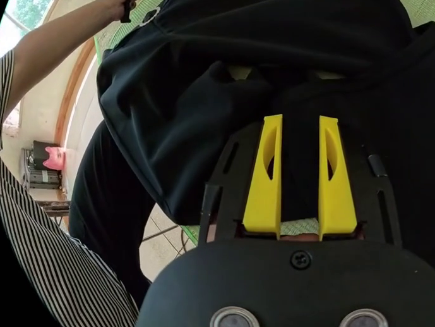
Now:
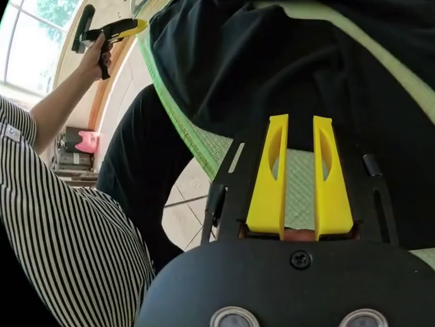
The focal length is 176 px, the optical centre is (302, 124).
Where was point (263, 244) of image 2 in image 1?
on the gripper
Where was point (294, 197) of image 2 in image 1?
hidden
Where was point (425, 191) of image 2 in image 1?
[412, 237]
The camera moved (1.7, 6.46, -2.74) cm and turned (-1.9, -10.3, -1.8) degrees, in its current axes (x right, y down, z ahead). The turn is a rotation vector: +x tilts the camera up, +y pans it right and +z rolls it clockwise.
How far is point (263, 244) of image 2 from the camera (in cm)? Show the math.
In image 1: it moves with the camera, so can't triangulate
Depth ≈ 4.8 cm
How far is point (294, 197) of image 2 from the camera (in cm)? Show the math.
In image 1: hidden, so can't triangulate
Depth ≈ 23.4 cm
